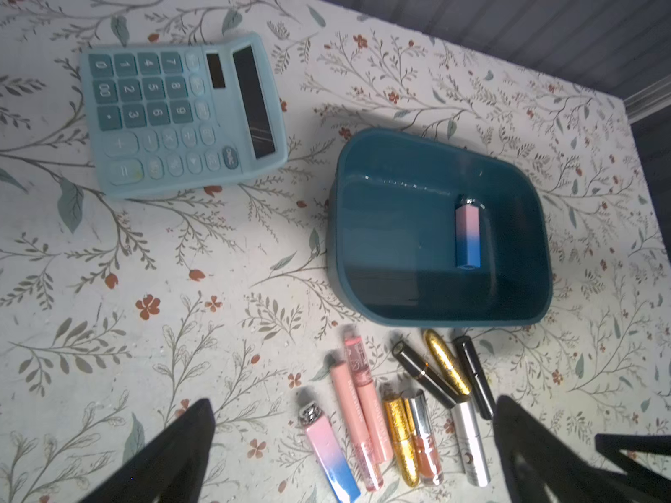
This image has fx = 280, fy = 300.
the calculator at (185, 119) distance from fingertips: 24.7 centimetres
